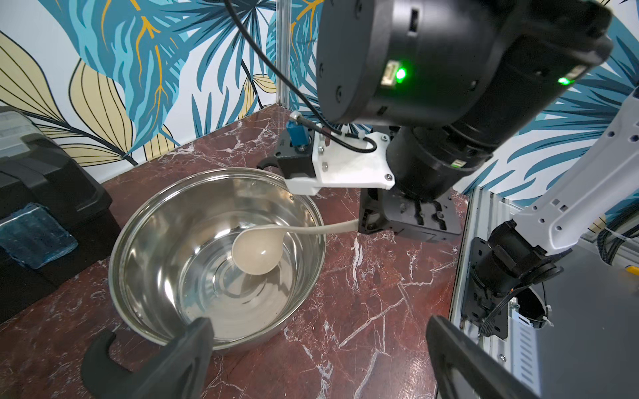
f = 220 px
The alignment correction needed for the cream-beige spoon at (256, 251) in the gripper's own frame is 0.103m to the left and 0.152m down.
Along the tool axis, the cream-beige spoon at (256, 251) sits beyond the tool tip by 0.230m.
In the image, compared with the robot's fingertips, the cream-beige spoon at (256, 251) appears higher.
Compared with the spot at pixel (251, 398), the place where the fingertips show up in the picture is higher.
